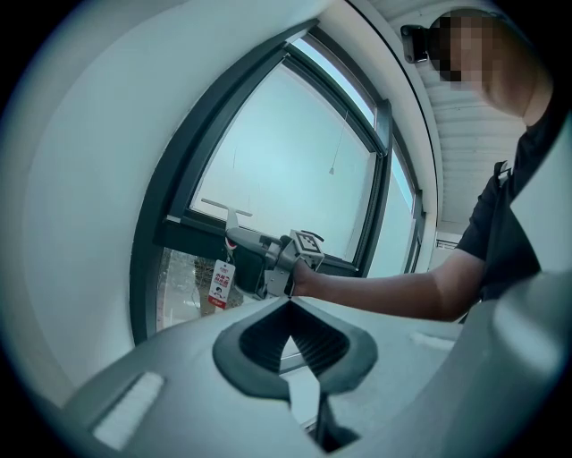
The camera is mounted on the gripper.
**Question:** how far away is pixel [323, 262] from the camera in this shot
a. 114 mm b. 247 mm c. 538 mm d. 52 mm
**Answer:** c

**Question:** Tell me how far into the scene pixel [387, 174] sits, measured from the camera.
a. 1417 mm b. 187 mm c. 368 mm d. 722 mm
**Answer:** d

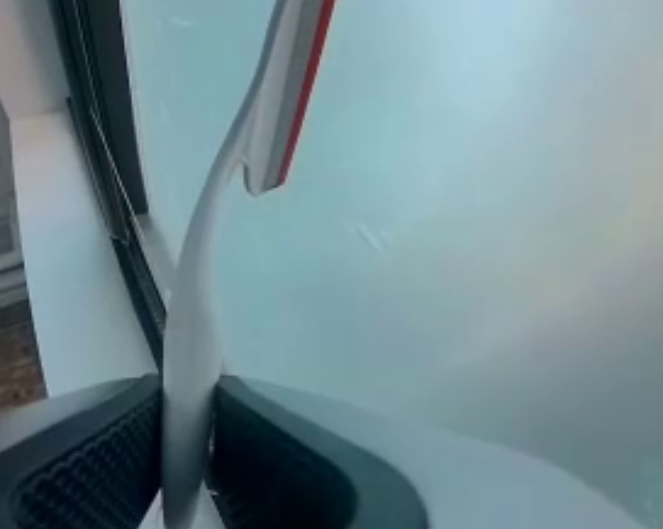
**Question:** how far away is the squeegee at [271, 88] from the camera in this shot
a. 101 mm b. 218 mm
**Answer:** a

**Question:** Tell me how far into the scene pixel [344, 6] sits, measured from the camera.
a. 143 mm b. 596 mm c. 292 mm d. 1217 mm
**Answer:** a

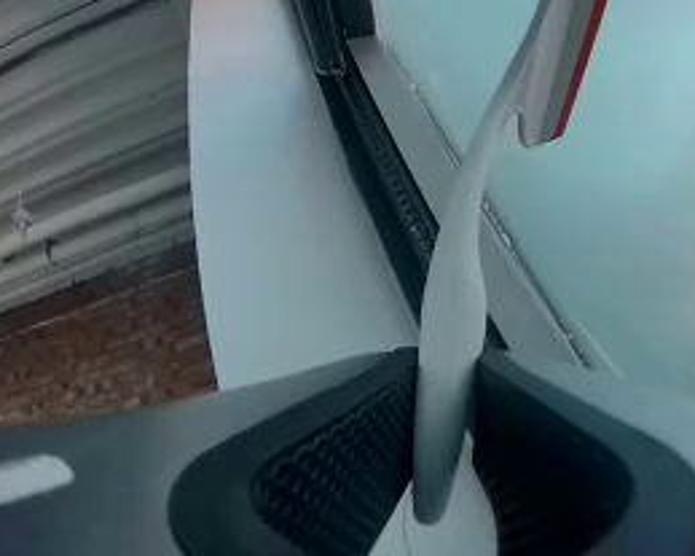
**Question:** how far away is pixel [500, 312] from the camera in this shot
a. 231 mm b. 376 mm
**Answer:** b

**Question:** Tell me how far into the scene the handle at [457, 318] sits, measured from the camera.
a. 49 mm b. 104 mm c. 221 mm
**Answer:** b

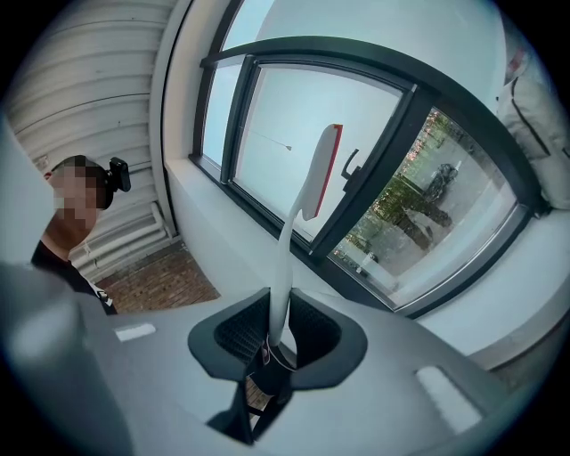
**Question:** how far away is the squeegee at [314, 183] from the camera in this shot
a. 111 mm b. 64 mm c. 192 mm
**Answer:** a

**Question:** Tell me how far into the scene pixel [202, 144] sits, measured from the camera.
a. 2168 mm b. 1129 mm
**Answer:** b

